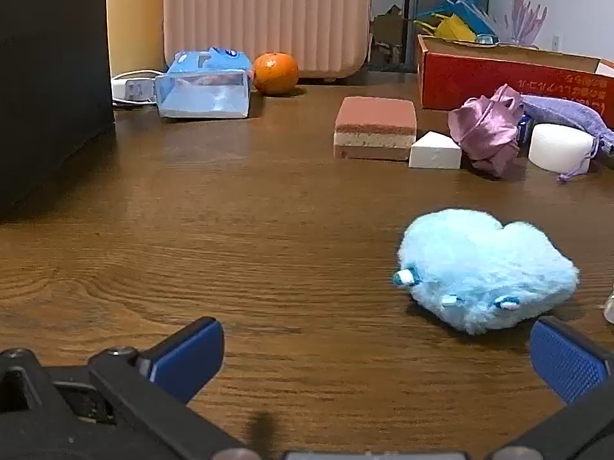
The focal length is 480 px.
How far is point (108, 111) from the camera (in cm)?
47.0
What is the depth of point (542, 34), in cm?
216.3
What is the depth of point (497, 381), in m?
0.19
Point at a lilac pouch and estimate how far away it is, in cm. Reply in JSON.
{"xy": [483, 126], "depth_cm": 37.8}
